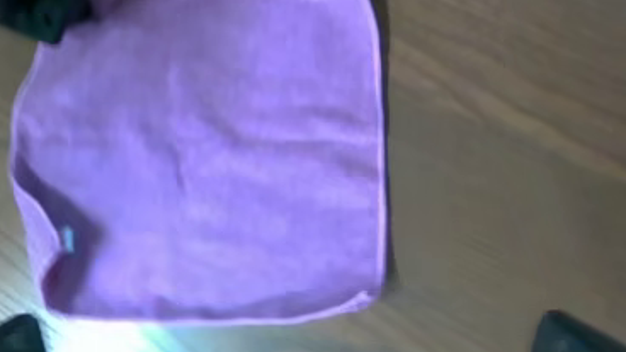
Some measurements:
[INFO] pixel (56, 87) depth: 44.9 cm
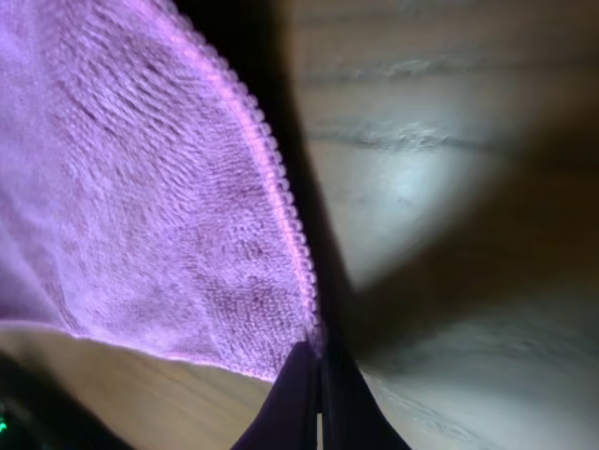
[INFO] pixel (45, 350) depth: 29.2 cm
